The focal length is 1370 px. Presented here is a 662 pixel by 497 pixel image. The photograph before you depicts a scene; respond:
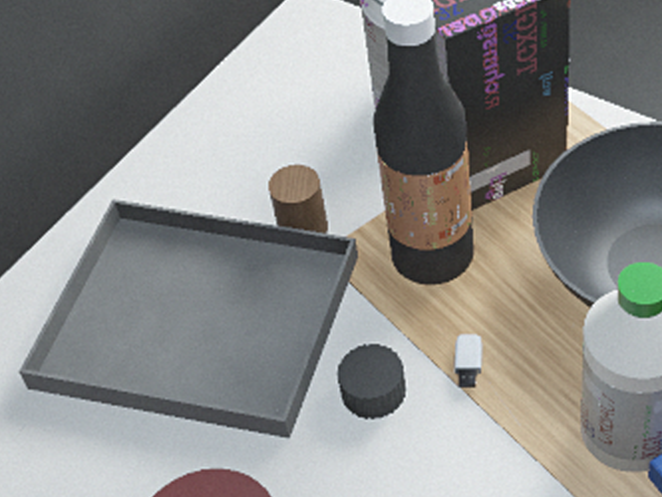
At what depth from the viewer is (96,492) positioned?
0.899 m

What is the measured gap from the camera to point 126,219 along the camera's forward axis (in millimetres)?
1039

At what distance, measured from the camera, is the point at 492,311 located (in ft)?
3.108

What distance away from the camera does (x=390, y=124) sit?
86.1cm

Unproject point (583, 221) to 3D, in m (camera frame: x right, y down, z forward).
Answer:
(0.181, -0.019, 0.969)

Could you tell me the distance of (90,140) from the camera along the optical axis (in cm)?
113.4

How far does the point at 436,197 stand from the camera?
35.34 inches

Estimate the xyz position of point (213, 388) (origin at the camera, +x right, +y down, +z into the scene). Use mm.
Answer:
(-77, 94, 932)

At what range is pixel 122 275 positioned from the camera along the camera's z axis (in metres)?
1.005

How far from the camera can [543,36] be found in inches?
35.85

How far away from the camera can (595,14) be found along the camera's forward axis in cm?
216.6
